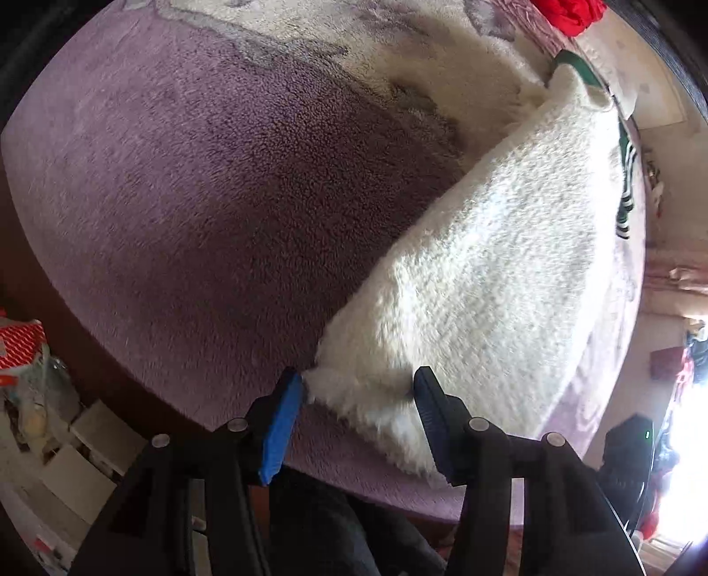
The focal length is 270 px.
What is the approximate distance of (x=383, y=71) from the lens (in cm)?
14.7

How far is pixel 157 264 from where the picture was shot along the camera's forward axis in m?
0.122

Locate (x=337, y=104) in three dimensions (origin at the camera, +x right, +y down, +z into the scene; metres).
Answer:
(-0.009, -0.126, 0.141)

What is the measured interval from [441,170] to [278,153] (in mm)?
110

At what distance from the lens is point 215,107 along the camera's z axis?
11.8 cm

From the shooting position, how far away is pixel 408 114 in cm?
15.6

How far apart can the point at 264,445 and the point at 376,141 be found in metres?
0.171

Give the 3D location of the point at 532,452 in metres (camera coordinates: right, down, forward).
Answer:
(0.054, 0.045, 0.058)

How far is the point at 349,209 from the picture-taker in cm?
14.9

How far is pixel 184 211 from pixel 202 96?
0.258 feet

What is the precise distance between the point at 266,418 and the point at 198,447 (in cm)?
2.4

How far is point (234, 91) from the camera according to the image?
12.0 centimetres

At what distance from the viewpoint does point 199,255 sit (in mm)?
129

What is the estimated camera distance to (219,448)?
0.206 ft
